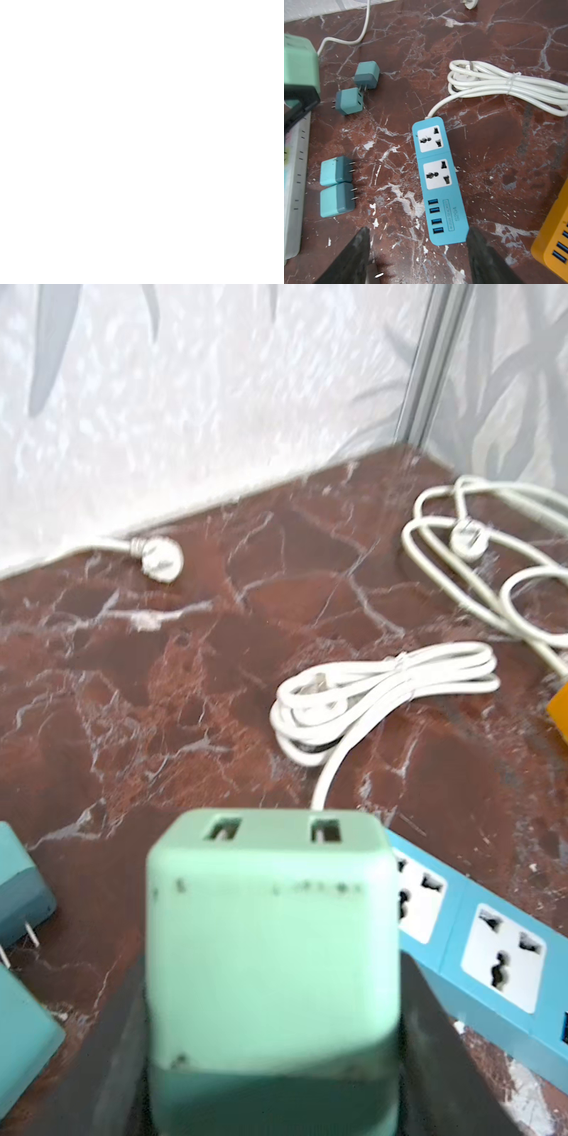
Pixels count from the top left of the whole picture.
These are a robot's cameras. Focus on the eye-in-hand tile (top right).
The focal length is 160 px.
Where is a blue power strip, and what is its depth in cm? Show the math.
Pixel: (437, 181)
Opposite edges: (420, 184), (456, 178)
Apparent size = sqrt((456 - 420)^2 + (184 - 178)^2) = 36 px
Actual size ≈ 4.8 cm
Depth = focal length * actual size / apparent size = 160 * 4.8 / 36 = 21.3 cm
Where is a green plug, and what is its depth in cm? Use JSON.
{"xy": [297, 58], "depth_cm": 12.2}
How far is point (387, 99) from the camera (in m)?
0.318
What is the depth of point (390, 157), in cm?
27.7
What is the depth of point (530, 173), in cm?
21.9
